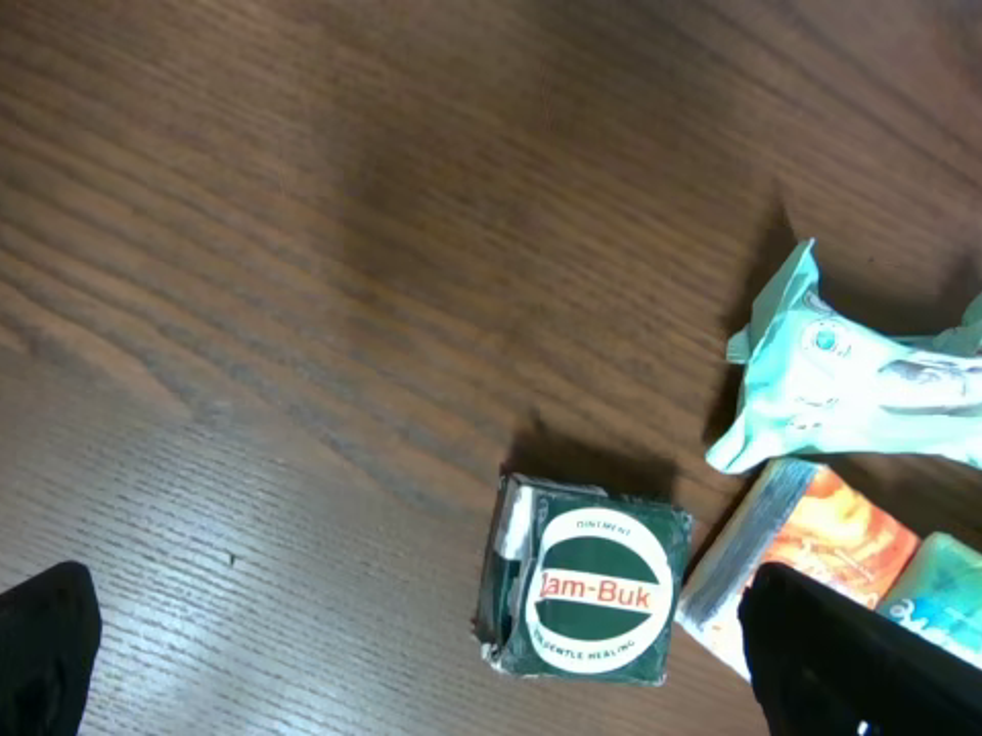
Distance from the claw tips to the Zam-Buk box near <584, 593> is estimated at 14.0 cm.
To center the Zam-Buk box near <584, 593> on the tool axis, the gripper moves 5.6 cm right and 8.9 cm down.
